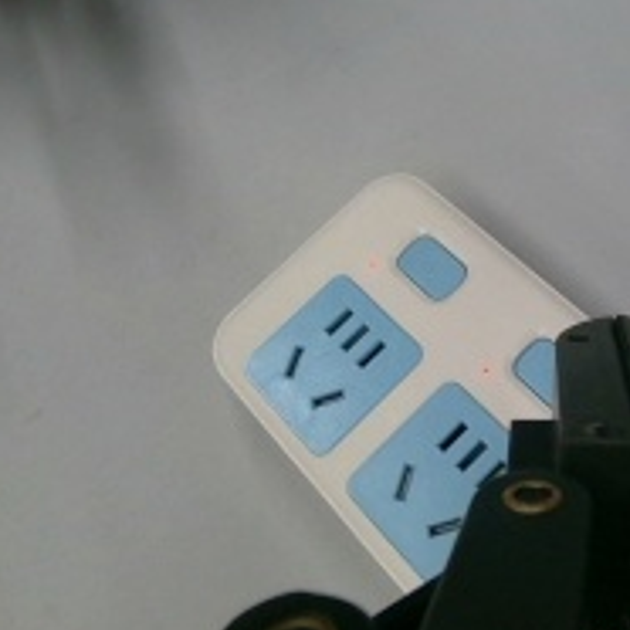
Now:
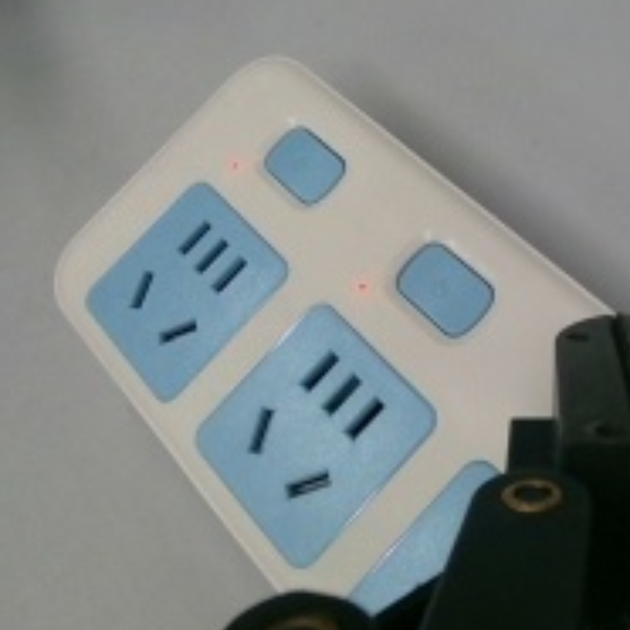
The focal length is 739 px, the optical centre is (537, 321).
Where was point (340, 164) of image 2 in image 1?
[462, 269]
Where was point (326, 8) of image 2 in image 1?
[422, 123]
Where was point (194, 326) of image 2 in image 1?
[342, 395]
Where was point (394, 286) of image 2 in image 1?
[512, 371]
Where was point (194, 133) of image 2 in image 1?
[334, 234]
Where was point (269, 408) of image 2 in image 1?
[410, 464]
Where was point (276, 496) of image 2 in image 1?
[418, 535]
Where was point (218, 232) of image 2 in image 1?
[360, 317]
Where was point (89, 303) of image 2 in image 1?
[246, 370]
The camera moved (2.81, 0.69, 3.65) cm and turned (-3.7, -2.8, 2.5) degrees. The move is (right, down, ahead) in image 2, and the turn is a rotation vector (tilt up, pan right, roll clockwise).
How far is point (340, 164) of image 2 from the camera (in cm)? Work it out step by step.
In image 1: (462, 269)
Lens distortion: small
Corrected for the turn = (462, 269) rotated by (3.7, 2.8, -2.5) degrees = (495, 224)
Parallax in x = 495 - 340 = 155 px
Pixels from centre = 495 - 537 = -42 px
Depth = (focal length · move right - pixels from centre · move ahead) / parallax = (739 · 2.81 - (-42) · 3.65) / 155 = (2076.59 - (-153.3)) / 155 = 2229.89 / 155 = 14.4 cm
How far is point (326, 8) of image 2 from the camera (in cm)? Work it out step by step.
In image 1: (422, 123)
Lens distortion: small
Corrected for the turn = (422, 123) rotated by (3.7, 2.8, -2.5) degrees = (447, 77)
Parallax in x = 447 - 326 = 121 px
Pixels from centre = 447 - 537 = -90 px
Depth = (focal length · move right - pixels from centre · move ahead) / parallax = (739 · 2.81 - (-90) · 3.65) / 121 = (2076.59 - (-328.5)) / 121 = 2405.09 / 121 = 19.9 cm
